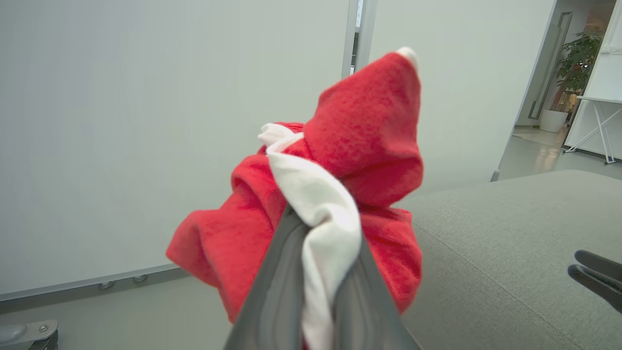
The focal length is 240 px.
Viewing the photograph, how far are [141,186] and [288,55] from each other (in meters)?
0.48

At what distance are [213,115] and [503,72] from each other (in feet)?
3.79

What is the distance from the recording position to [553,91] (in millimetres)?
3703

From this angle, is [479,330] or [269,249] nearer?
[269,249]

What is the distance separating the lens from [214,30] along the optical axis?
514 millimetres

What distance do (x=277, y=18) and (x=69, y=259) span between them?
2.538ft

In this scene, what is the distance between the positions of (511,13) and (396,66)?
122.4 centimetres

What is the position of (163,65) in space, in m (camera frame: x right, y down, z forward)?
(-0.317, -0.218, 0.497)

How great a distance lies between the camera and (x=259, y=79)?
593 mm

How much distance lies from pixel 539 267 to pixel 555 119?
5084mm

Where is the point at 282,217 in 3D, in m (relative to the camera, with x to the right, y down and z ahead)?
(-0.009, 0.016, 0.076)

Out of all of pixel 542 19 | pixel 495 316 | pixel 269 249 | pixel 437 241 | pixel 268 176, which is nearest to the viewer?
pixel 269 249

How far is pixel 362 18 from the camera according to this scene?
0.67 metres

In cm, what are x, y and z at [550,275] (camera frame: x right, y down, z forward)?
(37.5, 17.0, 35.2)

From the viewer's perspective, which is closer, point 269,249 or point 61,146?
point 269,249

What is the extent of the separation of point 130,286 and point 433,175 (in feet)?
3.77

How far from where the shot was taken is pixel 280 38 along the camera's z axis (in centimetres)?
58.0

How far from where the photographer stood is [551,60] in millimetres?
3544

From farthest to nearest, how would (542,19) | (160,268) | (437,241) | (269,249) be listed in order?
(542,19) > (160,268) > (437,241) > (269,249)

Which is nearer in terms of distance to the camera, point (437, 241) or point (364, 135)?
point (364, 135)

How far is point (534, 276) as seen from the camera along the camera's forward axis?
0.36m

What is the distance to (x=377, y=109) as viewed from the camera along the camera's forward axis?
0.08 meters

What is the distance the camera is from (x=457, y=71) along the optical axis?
0.86 meters
